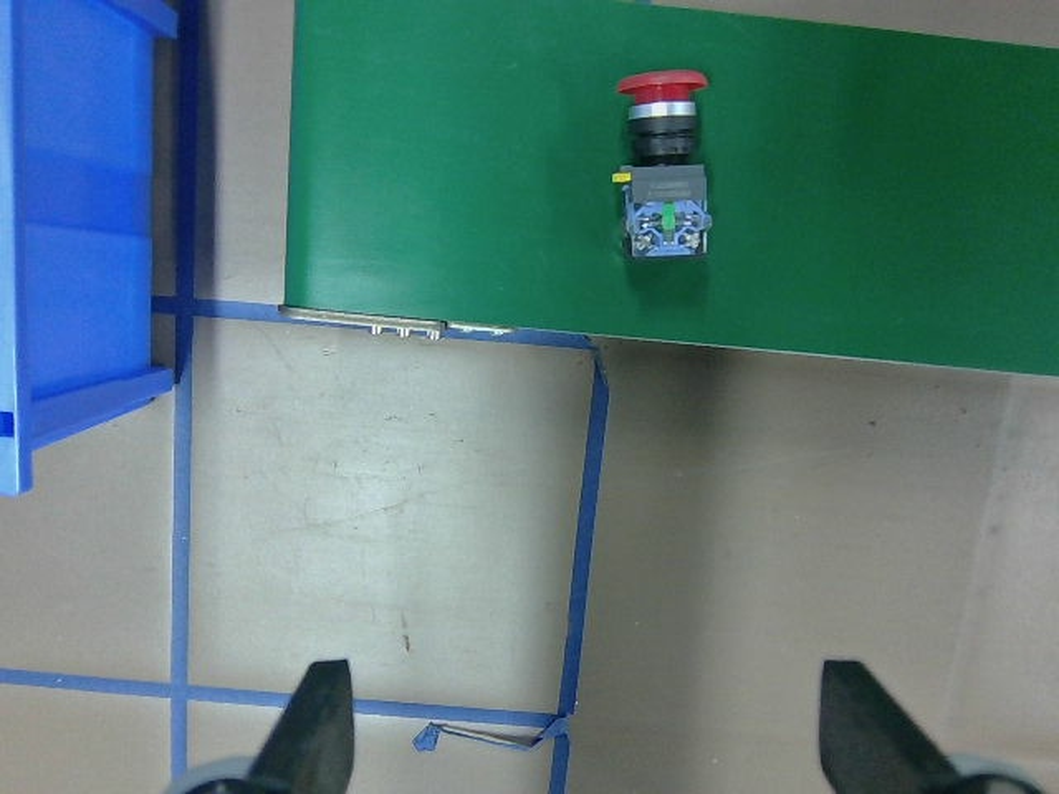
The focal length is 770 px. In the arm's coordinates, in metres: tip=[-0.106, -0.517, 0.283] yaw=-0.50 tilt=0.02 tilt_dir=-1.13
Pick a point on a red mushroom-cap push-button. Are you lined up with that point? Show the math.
Red mushroom-cap push-button: at (662, 164)
Where the gripper would land: (552, 436)
Error right in the image ≈ 0.050 m
Error up in the image ≈ 0.139 m
Image right, in the arm's axes = (cos(yaw), sin(yaw)) = (cos(-0.50), sin(-0.50)) = (0.878, -0.479)
Image up, in the arm's axes = (-sin(yaw), cos(yaw)) = (0.479, 0.878)
Move = error right * image right + error up * image up = 0.050 * (0.878, -0.479) + 0.139 * (0.479, 0.878) = (0.110, 0.098) m
Goal = tip + move = (-0.106, -0.517) + (0.110, 0.098) = (0.004, -0.419) m
Distance to move = sqrt(0.110^2 + 0.098^2) = 0.147 m
Lined up (within 0.02 m)? 0.147 >= 0.02, so no
